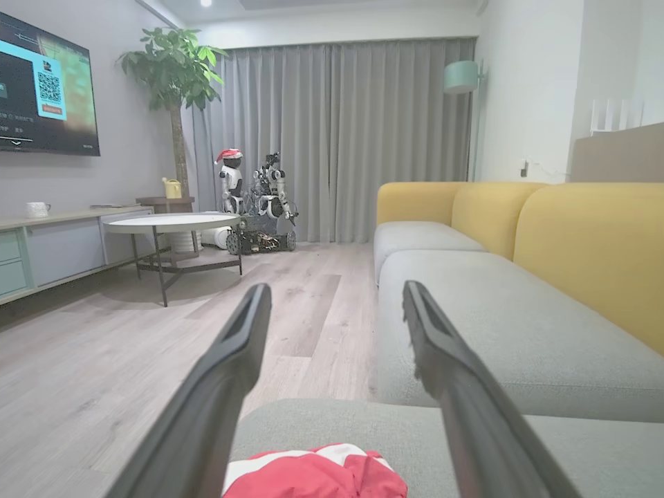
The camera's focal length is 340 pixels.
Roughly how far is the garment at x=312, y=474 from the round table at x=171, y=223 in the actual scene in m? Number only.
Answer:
1.89
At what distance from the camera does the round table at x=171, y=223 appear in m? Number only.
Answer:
1.93
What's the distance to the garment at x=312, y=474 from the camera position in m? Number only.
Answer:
0.30
